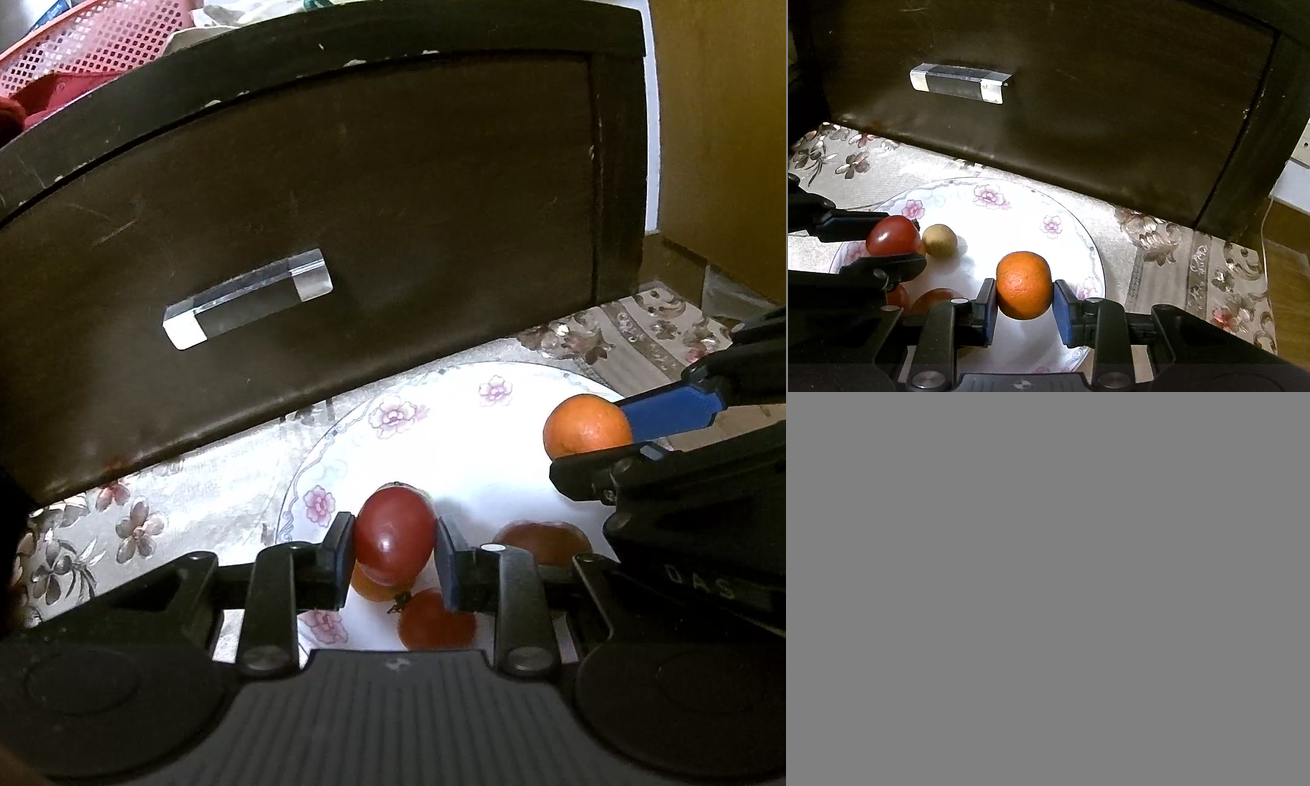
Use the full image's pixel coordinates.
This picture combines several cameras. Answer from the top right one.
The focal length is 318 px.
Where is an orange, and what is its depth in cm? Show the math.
Location: (1024, 285)
Edges: (1022, 250), (1025, 320)
Apparent size = √((1025 - 1022)² + (320 - 250)²) = 70 px
Actual size ≈ 3.1 cm
Distance from the camera = focal length · actual size / apparent size = 318 · 3.1 / 70 = 14.1 cm
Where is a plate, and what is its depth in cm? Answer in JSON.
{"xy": [1022, 207], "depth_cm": 24.1}
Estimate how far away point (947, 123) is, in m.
0.29
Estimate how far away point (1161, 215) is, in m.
0.26
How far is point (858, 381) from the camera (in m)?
0.05
